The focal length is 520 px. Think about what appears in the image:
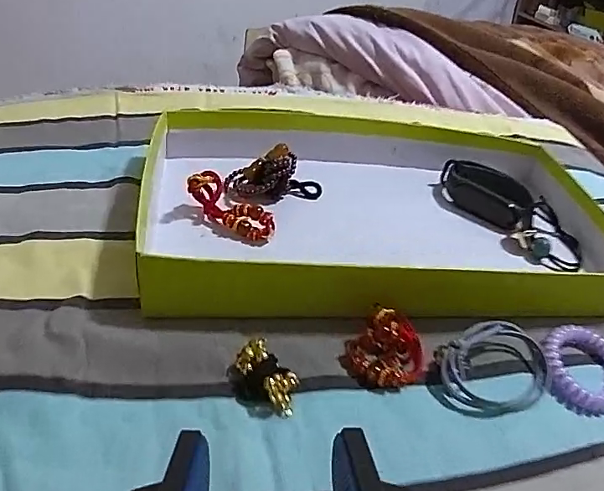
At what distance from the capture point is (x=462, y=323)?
0.774 ft

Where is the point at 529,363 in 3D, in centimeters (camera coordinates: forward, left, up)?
(22.3, -10.9, -5.3)

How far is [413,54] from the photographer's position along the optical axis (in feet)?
2.080

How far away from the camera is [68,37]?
1073 millimetres

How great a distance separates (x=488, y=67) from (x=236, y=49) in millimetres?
922

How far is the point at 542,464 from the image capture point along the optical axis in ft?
0.589

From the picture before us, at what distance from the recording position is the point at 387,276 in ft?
0.695

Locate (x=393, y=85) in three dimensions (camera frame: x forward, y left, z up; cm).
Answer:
(64.0, -11.9, 20.9)

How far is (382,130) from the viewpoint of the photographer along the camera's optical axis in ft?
1.113

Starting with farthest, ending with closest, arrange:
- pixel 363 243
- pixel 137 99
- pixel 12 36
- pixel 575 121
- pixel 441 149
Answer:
1. pixel 12 36
2. pixel 575 121
3. pixel 137 99
4. pixel 441 149
5. pixel 363 243

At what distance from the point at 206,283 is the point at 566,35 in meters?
1.305

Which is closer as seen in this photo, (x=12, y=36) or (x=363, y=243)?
(x=363, y=243)

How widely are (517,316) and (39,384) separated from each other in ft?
0.732

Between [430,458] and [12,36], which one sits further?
[12,36]

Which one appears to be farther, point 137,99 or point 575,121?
point 575,121

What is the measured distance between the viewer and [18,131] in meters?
0.338

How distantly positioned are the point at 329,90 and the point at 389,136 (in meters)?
0.358

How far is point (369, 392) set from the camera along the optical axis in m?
0.198

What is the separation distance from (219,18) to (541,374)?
4.374 feet

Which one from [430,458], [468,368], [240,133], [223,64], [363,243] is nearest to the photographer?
[430,458]

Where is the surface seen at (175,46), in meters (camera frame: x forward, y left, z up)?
(1.280, 0.327, 0.541)

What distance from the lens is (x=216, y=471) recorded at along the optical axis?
161 mm

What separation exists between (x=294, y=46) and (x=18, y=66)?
737 millimetres
